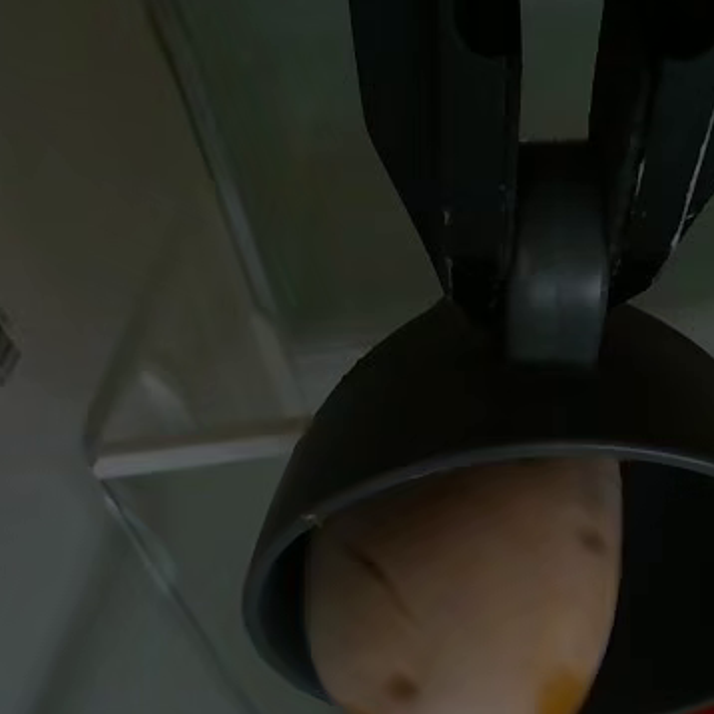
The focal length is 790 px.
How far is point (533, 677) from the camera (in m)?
0.100
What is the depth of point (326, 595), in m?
0.112
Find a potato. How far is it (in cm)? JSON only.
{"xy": [463, 591], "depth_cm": 10.1}
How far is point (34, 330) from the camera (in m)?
0.221
